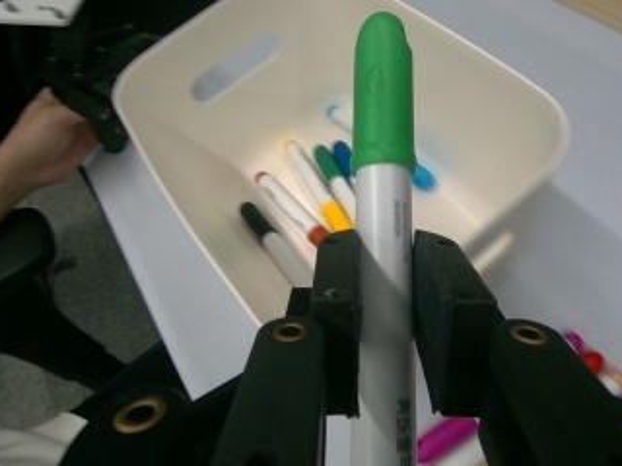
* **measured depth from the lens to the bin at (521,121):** 9.1 in
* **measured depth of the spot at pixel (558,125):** 7.5 in
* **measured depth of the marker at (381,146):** 3.9 in
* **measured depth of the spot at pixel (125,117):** 11.1 in
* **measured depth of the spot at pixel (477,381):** 2.8 in
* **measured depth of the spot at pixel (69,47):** 15.2 in
